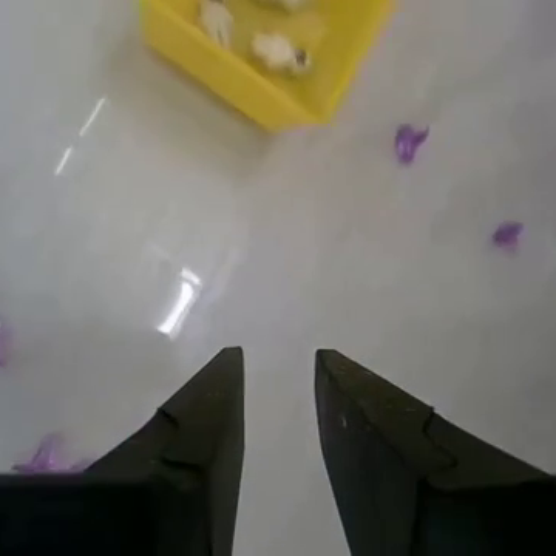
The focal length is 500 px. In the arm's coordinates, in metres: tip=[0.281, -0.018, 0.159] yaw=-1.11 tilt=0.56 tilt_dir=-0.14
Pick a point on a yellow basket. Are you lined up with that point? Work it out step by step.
Yellow basket: pixel (332, 28)
Going straight down, the gripper lands at: (154, 350)
Offset right in the image ≈ 0.101 m
Offset up in the image ≈ 0.191 m
Image right, in the arm's axes = (cos(yaw), sin(yaw)) = (cos(-1.11), sin(-1.11)) = (0.445, -0.896)
Image up, in the arm's axes = (-sin(yaw), cos(yaw)) = (0.896, 0.445)
Move = offset right × image right + offset up × image up = 0.101 × (0.445, -0.896) + 0.191 × (0.896, 0.445) = (0.216, -0.006) m
Target = tip + move = (0.281, -0.018) + (0.216, -0.006) = (0.497, -0.024) m
Distance to move = √(0.216² + (-0.006)²) = 0.216 m
Lined up (within 0.02 m)? 0.216 ≥ 0.02, so no
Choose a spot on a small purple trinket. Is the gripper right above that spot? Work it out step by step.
Small purple trinket: pixel (411, 138)
Going straight down, the gripper lands at: (154, 350)
Offset right in the image ≈ 0.164 m
Offset up in the image ≈ 0.134 m
Image right, in the arm's axes = (cos(yaw), sin(yaw)) = (cos(-1.11), sin(-1.11)) = (0.445, -0.896)
Image up, in the arm's axes = (-sin(yaw), cos(yaw)) = (0.896, 0.445)
Move = offset right × image right + offset up × image up = 0.164 × (0.445, -0.896) + 0.134 × (0.896, 0.445) = (0.193, -0.087) m
Target = tip + move = (0.281, -0.018) + (0.193, -0.087) = (0.474, -0.105) m
Distance to move = √(0.193² + (-0.087)²) = 0.212 m
Lined up (within 0.02 m)? 0.212 ≥ 0.02, so no
